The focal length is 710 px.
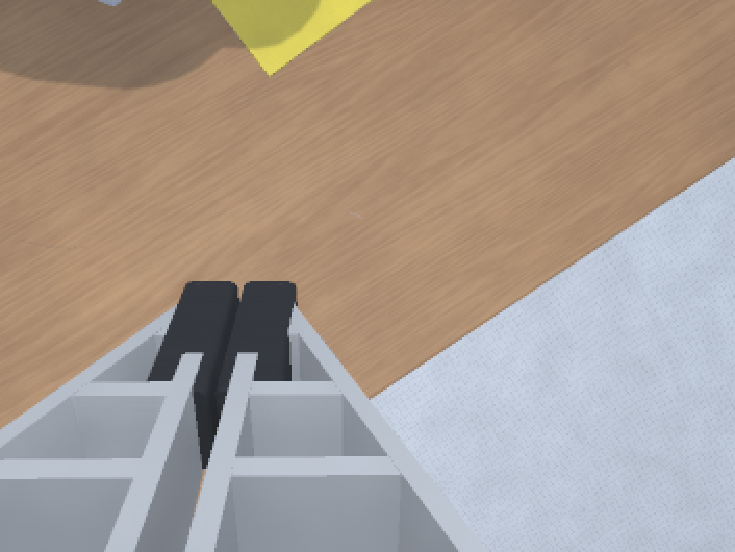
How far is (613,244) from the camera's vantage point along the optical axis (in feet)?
4.20

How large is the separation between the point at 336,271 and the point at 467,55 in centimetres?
13.9

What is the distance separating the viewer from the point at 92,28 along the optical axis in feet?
1.19

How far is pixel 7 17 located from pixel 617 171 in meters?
0.34

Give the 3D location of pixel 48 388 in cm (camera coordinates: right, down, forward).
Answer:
(-16.4, 5.8, 37.5)

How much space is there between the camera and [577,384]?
129.4 cm

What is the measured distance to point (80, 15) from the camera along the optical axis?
360 millimetres

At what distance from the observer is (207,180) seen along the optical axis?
37.5cm

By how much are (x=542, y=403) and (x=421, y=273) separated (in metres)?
0.97

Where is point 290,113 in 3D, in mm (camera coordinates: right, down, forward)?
(-41, -87, 377)

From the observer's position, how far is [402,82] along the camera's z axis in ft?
1.25

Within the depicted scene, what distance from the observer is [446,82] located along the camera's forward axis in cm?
38.5

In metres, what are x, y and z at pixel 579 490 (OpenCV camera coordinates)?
(0.387, 0.389, 1.312)

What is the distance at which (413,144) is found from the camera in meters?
0.39

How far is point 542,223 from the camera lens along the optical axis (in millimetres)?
399

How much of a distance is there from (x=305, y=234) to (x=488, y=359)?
0.94 meters
